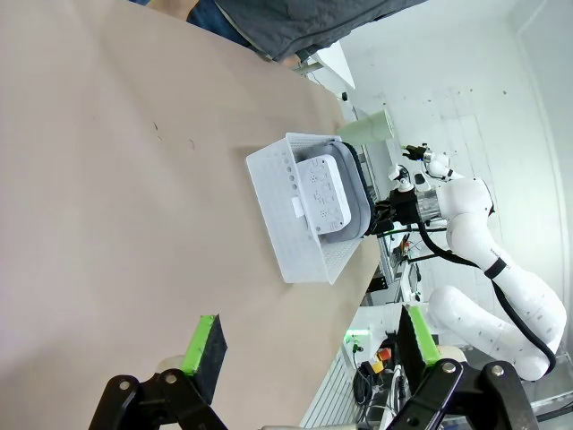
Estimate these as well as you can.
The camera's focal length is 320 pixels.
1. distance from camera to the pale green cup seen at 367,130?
87.7 centimetres
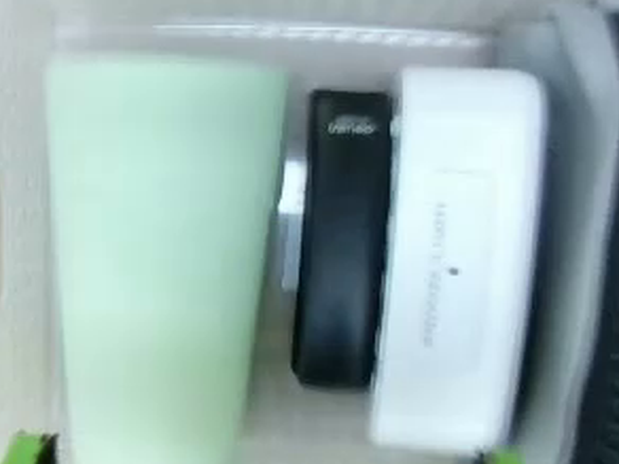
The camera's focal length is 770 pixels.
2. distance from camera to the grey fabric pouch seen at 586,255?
21.9 centimetres
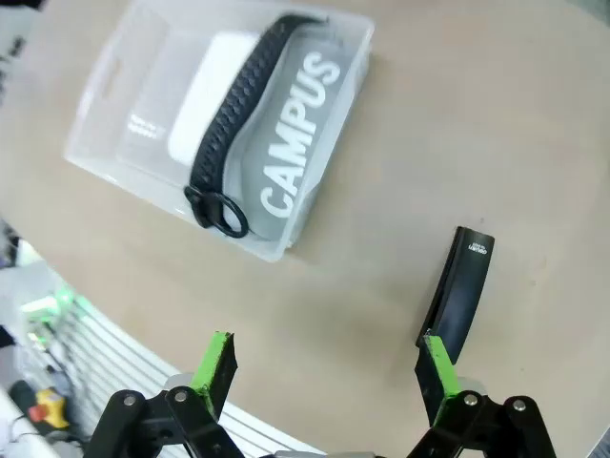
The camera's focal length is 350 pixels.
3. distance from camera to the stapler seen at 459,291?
25.2 centimetres
